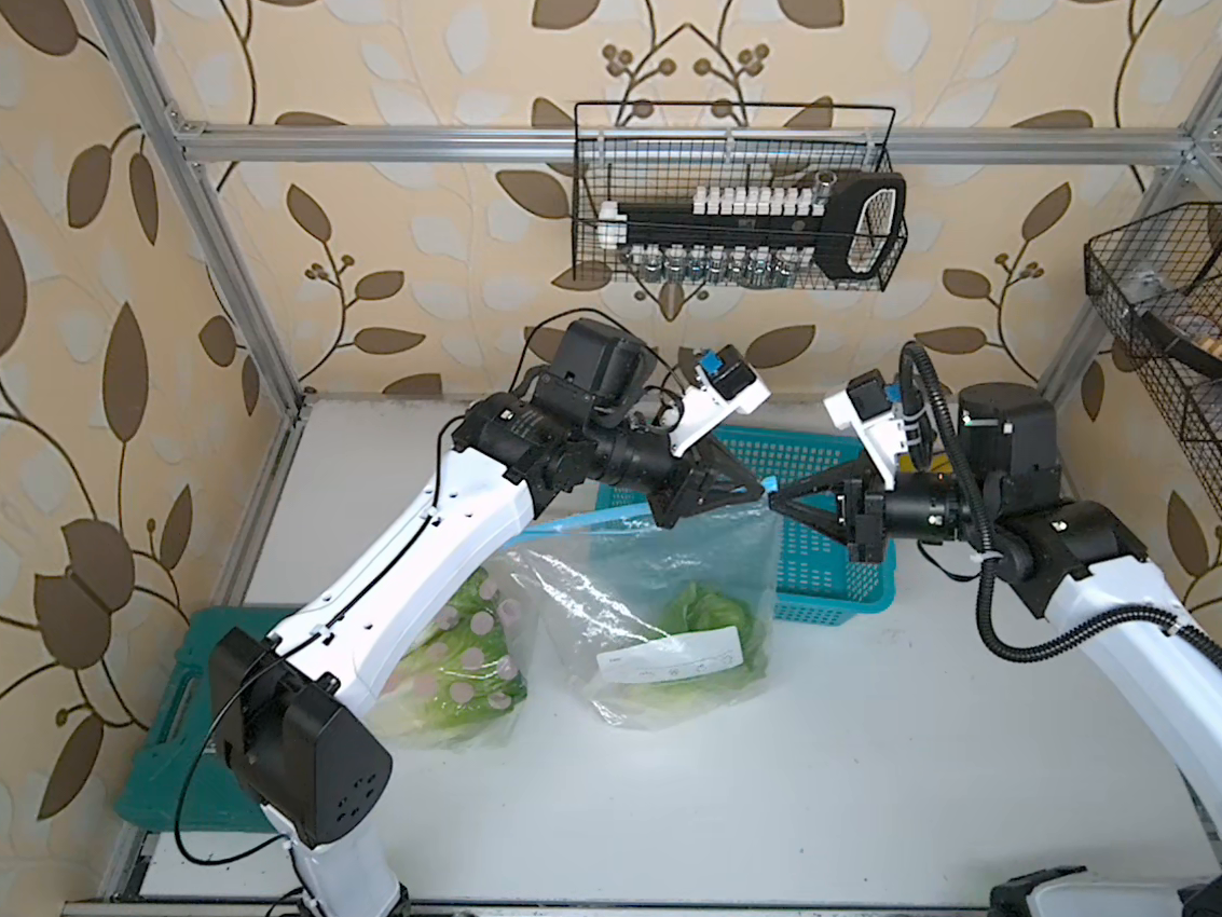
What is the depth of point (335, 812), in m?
0.47
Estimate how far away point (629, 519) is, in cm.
74.5
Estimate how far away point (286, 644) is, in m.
0.46
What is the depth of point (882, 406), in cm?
63.1
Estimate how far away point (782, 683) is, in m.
0.94
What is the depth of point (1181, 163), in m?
0.93
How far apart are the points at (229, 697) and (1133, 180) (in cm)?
112.2
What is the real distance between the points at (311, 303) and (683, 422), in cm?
72.9
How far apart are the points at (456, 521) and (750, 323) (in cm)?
75.0
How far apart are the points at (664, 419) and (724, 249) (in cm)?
29.2
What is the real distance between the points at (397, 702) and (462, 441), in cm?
41.9
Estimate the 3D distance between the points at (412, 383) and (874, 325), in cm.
70.7
